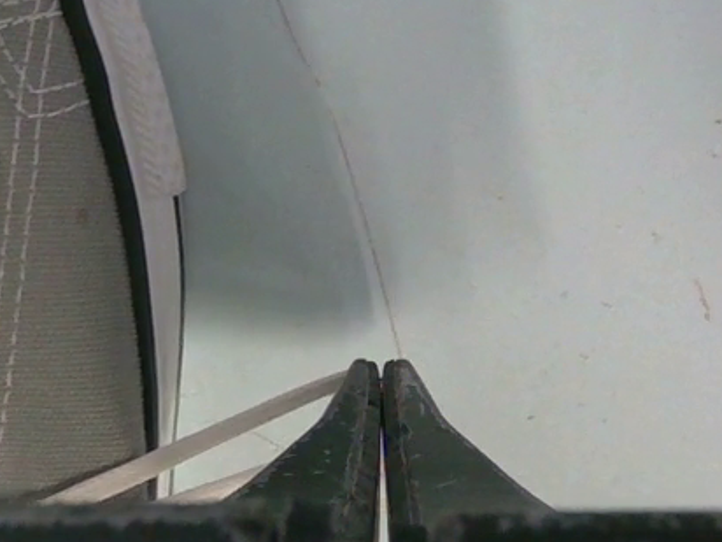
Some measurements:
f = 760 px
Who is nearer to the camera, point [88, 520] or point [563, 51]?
Point [88, 520].
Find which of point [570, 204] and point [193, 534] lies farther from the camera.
Point [570, 204].
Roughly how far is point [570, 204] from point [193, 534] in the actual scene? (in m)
Approximately 0.143 meters.
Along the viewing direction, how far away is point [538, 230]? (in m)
Approximately 0.165 meters.
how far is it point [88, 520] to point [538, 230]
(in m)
Approximately 0.141 meters.
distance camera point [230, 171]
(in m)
Approximately 0.164 meters.
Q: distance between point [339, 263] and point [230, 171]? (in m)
Approximately 0.031 meters.
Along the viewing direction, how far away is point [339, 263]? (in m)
Approximately 0.166 meters.
